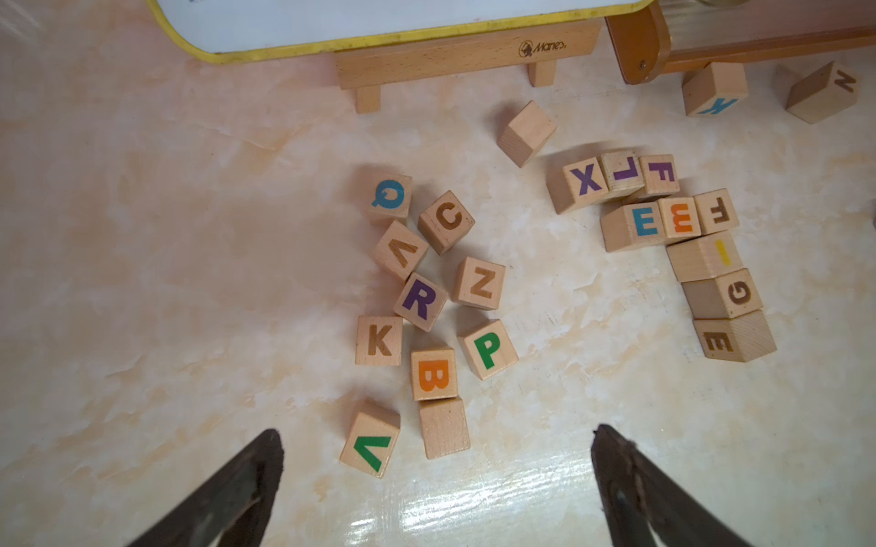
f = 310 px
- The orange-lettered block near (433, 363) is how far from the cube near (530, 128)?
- approximately 180 mm
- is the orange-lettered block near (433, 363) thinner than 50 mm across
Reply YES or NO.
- YES
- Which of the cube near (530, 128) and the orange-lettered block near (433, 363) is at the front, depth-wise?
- the orange-lettered block
